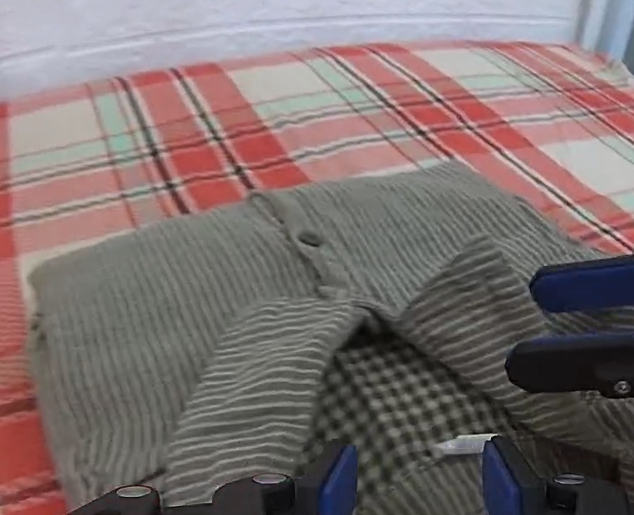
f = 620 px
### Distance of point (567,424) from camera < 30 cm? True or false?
True.

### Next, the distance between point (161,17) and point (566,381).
Somewhere around 53.7 cm.

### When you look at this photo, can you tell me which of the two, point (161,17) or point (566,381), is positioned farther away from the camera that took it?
Point (161,17) is the more distant one.

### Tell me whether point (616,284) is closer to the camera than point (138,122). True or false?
True.

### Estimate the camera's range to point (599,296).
Somewhere near 18.7 cm.

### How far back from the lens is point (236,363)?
Estimated at 19.7 cm.

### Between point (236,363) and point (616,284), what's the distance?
Estimated: 12.6 cm.

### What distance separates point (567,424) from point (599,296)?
Estimated: 4.5 cm.

